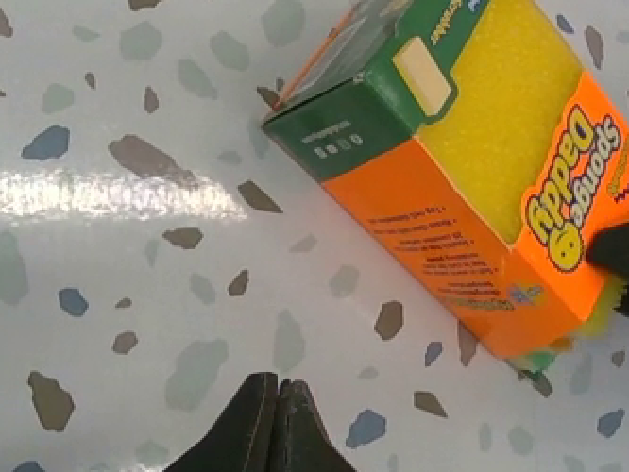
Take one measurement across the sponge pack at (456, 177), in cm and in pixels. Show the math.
Real size ≈ 9.2 cm
Edges: (387, 249), (574, 57)
Apparent size = √((574 − 387)² + (249 − 57)²) = 268 px
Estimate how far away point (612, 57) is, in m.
0.357
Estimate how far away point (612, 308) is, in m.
0.257
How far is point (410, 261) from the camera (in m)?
0.276
